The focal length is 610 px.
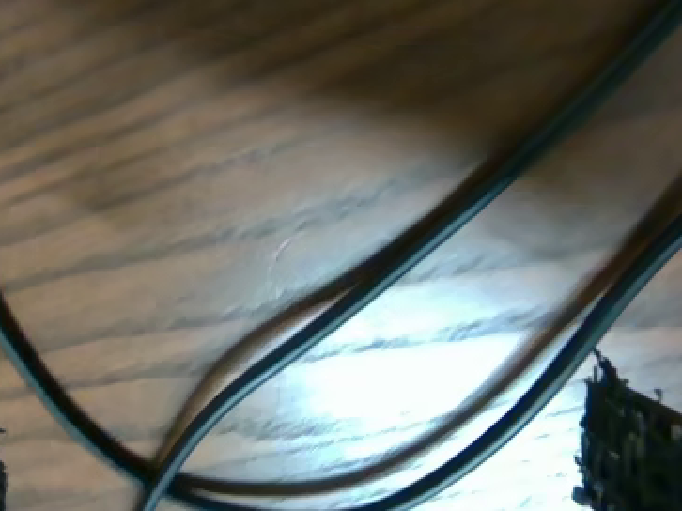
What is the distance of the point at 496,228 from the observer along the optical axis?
0.129 meters

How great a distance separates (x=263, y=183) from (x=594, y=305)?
7.3cm

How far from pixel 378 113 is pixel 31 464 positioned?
0.132 m

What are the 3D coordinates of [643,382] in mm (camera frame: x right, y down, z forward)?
(64, 27, 139)

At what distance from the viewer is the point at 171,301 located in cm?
13.9

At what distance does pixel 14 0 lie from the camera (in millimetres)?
117

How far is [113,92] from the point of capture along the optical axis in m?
0.123

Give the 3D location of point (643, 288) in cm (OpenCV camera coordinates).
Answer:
(6.1, 0.7, 13.1)

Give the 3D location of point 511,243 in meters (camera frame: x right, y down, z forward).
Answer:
(0.035, -0.003, 0.130)

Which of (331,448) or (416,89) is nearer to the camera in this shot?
(416,89)

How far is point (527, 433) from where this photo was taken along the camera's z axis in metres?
0.146

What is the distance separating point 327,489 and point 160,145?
0.308ft

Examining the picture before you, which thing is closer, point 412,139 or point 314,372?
point 412,139

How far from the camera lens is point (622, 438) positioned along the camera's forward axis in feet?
0.299

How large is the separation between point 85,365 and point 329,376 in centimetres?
6.1

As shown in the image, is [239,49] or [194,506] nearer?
[239,49]

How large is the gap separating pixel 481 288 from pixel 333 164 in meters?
0.041

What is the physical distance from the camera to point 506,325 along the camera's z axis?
0.447 ft

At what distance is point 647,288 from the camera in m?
0.131

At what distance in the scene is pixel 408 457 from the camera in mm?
150

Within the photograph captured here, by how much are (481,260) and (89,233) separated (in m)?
0.087
